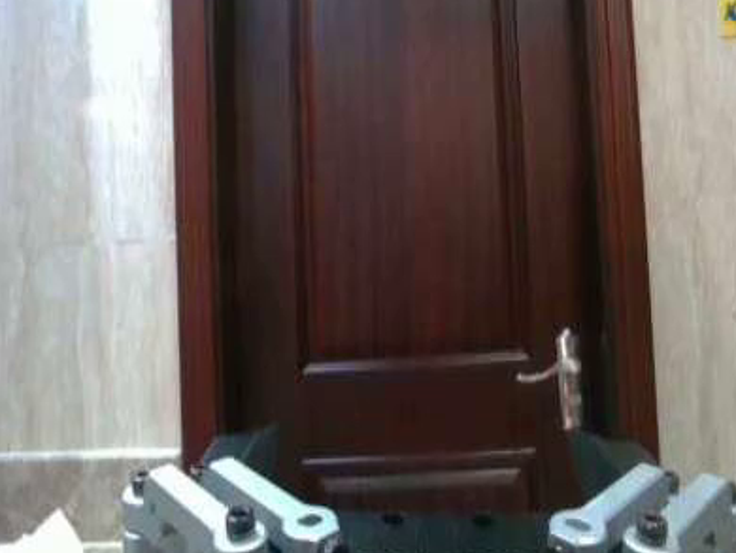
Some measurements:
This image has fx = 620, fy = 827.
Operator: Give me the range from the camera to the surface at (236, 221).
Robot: Roughly 121 centimeters
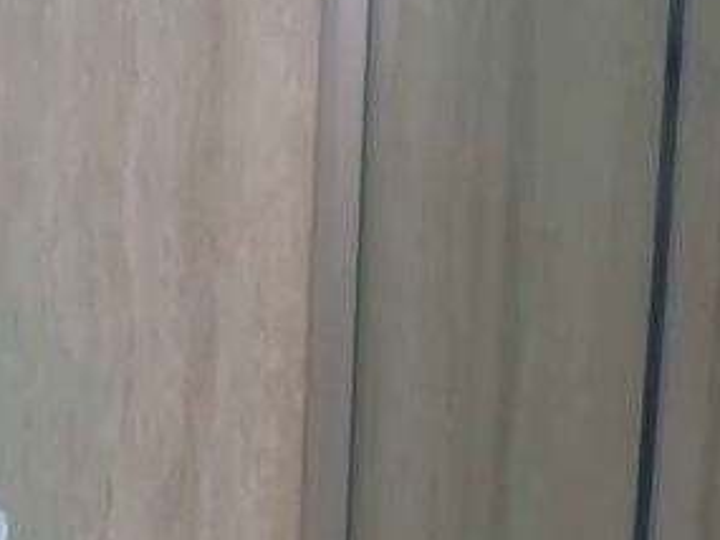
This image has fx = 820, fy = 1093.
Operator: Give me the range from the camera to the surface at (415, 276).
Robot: Roughly 56 centimeters
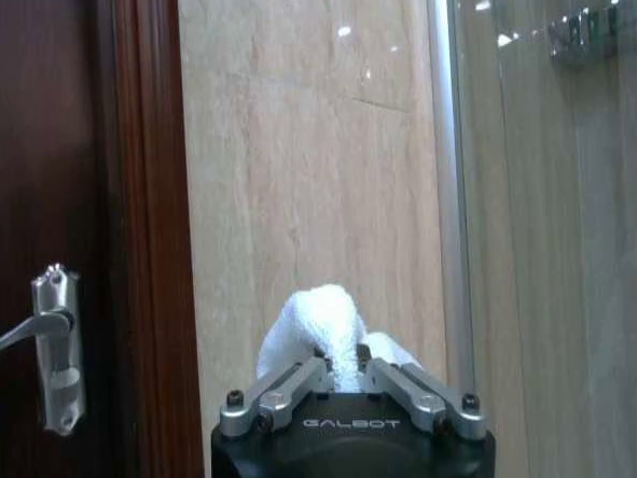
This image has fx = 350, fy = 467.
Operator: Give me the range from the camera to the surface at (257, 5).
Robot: Roughly 49 centimeters
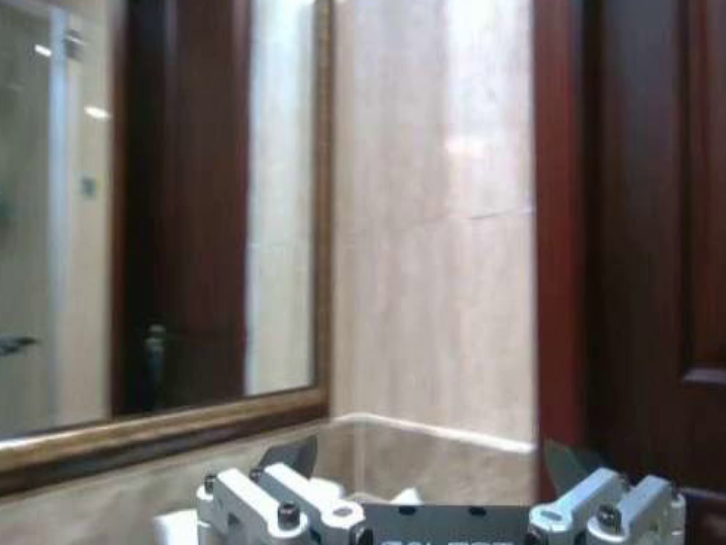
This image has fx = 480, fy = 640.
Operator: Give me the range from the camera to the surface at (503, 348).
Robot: Roughly 78 centimeters
